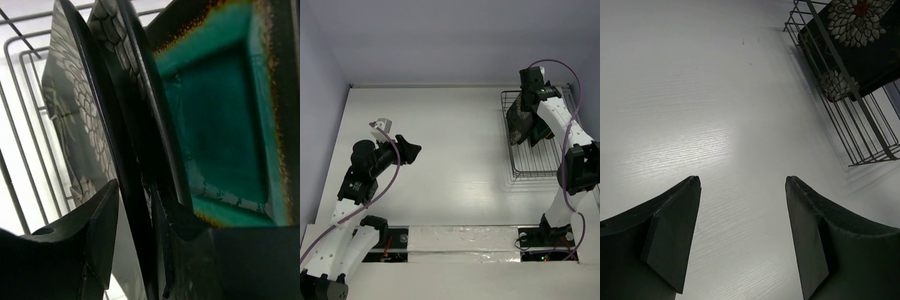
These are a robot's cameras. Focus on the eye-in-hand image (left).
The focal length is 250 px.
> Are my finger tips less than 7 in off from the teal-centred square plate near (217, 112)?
yes
